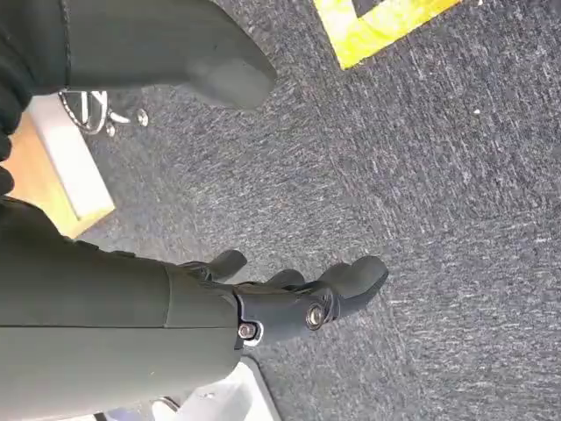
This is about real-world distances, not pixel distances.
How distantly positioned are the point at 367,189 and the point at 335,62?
0.735ft

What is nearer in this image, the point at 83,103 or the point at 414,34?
the point at 414,34

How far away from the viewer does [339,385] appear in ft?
2.94

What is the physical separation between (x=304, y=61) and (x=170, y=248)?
2.370ft

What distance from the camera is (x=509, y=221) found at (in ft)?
1.81

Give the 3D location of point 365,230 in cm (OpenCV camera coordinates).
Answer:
(16.0, 3.7, 70.9)

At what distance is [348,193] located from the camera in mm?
705

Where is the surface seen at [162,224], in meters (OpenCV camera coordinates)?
(-0.350, 0.041, 1.129)

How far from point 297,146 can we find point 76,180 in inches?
34.96

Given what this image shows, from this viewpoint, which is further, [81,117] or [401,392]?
[81,117]

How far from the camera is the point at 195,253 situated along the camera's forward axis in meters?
1.08

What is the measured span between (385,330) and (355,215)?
0.812 feet

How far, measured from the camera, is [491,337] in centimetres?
63.0

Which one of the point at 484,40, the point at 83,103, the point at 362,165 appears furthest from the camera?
the point at 83,103

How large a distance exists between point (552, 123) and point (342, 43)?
323mm

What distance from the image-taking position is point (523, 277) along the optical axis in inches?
22.28

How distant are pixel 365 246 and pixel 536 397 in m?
0.37

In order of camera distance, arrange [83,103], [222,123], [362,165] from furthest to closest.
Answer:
[83,103], [222,123], [362,165]

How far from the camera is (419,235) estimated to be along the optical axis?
0.65 meters

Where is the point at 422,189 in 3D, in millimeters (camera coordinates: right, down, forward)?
(231, -35, 615)

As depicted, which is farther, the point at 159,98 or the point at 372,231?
the point at 159,98

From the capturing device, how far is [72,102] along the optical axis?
112.6 centimetres

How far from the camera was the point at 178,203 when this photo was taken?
1049mm
